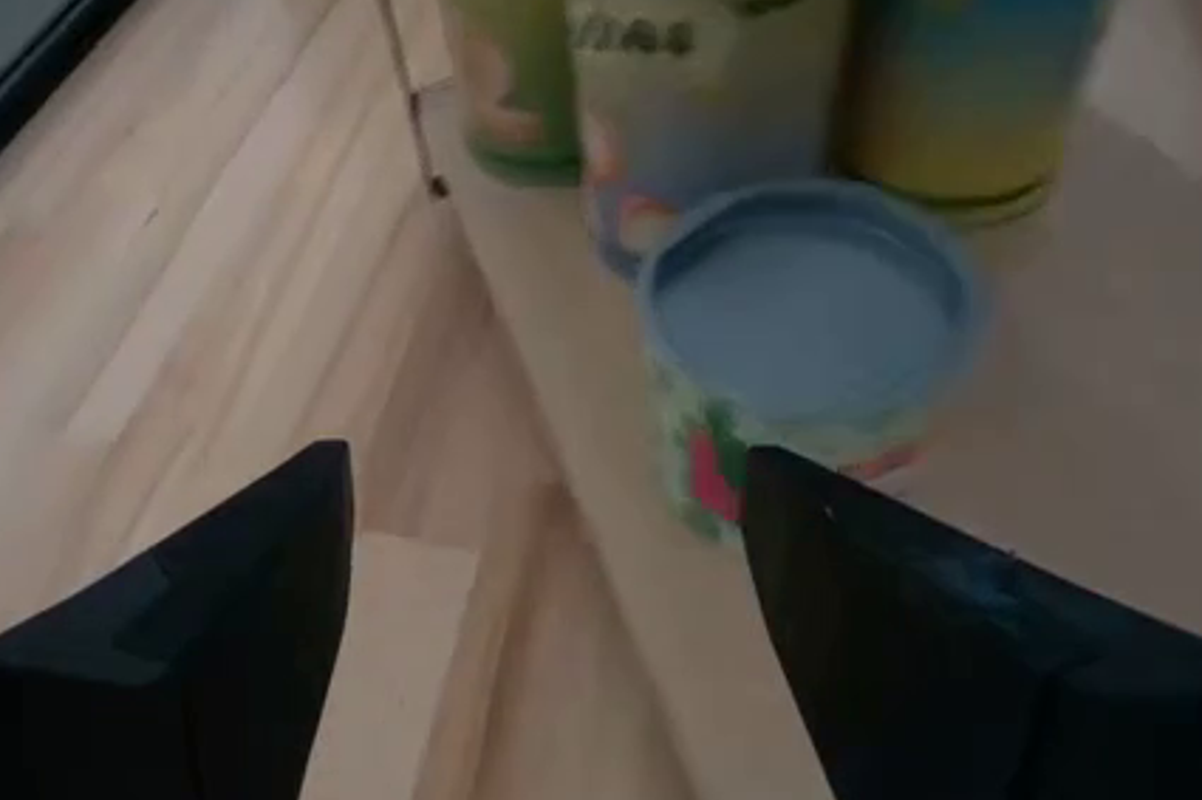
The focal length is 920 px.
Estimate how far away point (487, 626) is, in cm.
25.3
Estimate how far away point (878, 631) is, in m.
0.08
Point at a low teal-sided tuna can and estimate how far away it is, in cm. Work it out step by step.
Location: (810, 303)
Opposite edges: (654, 377), (979, 327)
Size in pixels = sqrt((979 - 654)**2 + (377 - 327)**2) = 329 px
True size ~ 6.2 cm
Distance = focal length * true size / size in pixels = 920 * 6.2 / 329 = 17.3 cm
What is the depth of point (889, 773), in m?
0.08
